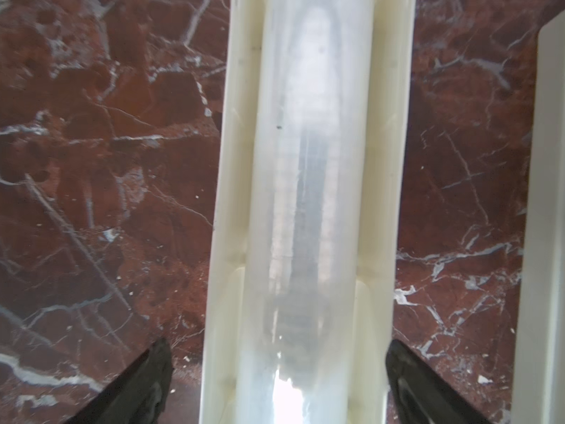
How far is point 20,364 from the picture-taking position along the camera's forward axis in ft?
0.627

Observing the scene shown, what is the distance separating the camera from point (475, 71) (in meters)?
0.170

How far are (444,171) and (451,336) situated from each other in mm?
106

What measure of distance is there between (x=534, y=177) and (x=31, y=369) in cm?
40.4

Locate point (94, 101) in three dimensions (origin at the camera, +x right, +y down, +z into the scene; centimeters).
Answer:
(-15.7, -8.5, 19.3)

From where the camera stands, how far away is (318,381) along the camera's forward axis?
104 millimetres

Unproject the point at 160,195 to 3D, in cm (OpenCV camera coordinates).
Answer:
(-9.7, -1.2, 18.6)

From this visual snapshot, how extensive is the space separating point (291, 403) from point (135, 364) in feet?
0.215

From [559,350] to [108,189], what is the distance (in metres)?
0.319

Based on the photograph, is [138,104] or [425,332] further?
[138,104]

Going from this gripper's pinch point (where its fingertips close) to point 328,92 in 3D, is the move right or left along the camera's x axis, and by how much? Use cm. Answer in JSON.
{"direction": "right", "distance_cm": 2.2}

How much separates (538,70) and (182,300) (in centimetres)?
29.5

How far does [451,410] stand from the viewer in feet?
0.204

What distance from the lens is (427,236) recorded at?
0.555ft

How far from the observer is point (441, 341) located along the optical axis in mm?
166

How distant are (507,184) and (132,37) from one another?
0.988 ft

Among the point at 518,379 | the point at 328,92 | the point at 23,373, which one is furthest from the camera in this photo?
the point at 23,373

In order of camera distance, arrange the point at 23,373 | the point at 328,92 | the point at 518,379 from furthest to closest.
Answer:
1. the point at 23,373
2. the point at 518,379
3. the point at 328,92

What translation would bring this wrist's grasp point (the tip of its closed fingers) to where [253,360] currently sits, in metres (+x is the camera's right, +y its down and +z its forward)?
(-0.011, 0.011, 0.010)

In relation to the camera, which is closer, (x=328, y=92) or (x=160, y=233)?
(x=328, y=92)

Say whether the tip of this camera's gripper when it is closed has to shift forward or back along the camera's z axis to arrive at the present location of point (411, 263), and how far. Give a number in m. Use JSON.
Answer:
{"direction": "forward", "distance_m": 0.074}

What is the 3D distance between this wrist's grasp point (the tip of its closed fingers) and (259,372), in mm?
20

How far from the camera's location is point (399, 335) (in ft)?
0.552

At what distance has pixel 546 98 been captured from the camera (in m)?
0.166

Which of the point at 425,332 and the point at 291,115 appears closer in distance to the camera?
the point at 291,115

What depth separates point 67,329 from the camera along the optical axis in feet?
0.619

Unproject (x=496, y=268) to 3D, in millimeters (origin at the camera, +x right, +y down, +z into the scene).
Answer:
(145, 35, 165)
